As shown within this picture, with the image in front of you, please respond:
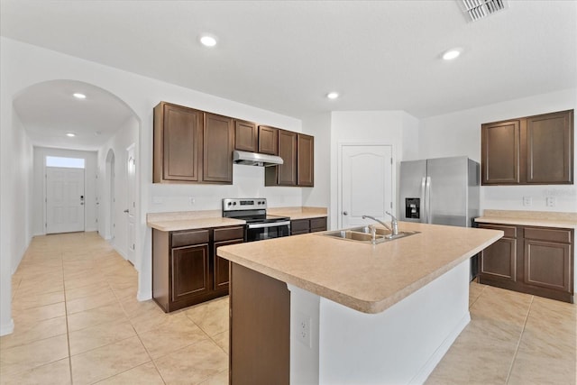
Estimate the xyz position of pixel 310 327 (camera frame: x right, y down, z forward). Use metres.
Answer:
(0.09, 0.55, 1.06)

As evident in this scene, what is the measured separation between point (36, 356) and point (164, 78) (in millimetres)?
2830

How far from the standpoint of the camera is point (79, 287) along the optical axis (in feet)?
11.1

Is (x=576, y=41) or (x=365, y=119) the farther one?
(x=365, y=119)

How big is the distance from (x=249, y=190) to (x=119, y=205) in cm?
307

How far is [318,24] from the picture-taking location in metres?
2.09

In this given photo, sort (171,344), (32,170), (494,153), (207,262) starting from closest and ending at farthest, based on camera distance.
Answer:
(171,344), (207,262), (494,153), (32,170)

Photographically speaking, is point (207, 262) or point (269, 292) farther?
point (207, 262)

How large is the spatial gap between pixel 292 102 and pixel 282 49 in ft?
4.78

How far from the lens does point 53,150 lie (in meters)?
7.20

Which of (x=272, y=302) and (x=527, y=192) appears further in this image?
(x=527, y=192)

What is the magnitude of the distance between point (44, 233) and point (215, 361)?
7.89 metres

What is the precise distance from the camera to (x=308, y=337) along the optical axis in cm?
107

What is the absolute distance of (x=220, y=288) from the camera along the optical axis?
301 centimetres

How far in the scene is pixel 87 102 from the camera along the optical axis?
377cm

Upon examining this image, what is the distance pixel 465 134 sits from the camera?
418cm

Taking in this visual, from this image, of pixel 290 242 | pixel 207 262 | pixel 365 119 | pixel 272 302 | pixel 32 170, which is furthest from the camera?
pixel 32 170

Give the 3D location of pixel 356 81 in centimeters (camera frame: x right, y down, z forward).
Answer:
(82, -133, 316)

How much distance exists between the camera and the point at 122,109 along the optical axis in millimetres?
4047

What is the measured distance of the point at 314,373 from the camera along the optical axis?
104 centimetres

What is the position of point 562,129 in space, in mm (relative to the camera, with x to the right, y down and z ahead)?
(3242, -748, 3111)

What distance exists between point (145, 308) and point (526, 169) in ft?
15.9

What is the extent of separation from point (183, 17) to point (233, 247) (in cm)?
178
